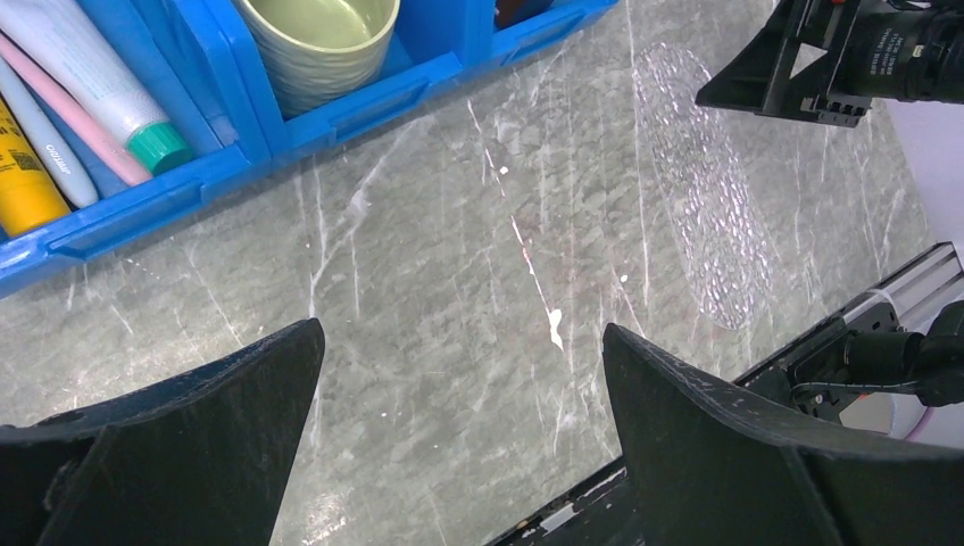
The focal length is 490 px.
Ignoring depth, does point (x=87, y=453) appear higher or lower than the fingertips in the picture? Point (x=87, y=453) is lower in the picture.
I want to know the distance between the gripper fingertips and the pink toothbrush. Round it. About 10 inches from the pink toothbrush.
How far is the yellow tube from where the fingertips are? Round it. roughly 10 inches
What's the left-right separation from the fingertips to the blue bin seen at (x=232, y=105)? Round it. About 5 inches left, I think.
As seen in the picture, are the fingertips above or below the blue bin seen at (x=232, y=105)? In the picture, the fingertips are below the blue bin seen at (x=232, y=105).
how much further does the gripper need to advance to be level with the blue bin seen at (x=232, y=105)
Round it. 5 inches along the approach axis.
